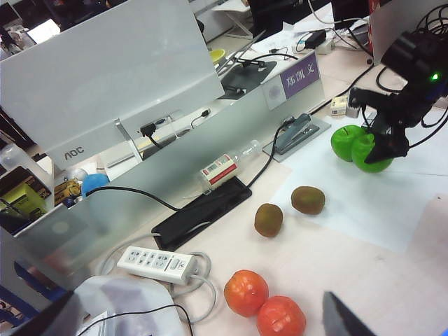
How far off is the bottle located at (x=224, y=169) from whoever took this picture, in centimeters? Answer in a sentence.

In this image, the depth of the bottle located at (x=224, y=169) is roughly 82.4 centimeters.

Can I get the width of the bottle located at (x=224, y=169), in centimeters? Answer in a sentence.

The span of the bottle located at (x=224, y=169) from edge to edge is 6.4 centimeters.

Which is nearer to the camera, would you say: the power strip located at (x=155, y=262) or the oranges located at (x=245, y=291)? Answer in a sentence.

Of the power strip located at (x=155, y=262) and the oranges located at (x=245, y=291), nearest the camera position is the oranges.

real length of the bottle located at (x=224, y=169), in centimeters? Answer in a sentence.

End to end, the bottle located at (x=224, y=169) spans about 19.6 centimeters.

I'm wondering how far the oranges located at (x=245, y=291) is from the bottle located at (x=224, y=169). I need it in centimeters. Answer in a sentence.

Measured point to point, the bottle located at (x=224, y=169) and the oranges located at (x=245, y=291) are 35.6 centimeters apart.

